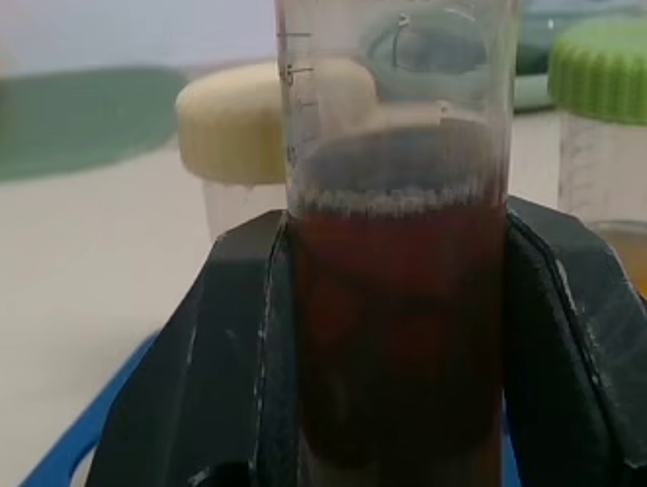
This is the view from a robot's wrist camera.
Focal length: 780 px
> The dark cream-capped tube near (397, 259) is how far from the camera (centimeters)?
Approx. 7.9 centimeters
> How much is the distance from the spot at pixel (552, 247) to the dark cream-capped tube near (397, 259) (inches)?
Approx. 0.6 inches
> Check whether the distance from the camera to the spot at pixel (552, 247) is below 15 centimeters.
Yes
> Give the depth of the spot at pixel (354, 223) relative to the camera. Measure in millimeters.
Approx. 79 millimeters
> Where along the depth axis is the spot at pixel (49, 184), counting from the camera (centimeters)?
Approx. 38.7 centimeters
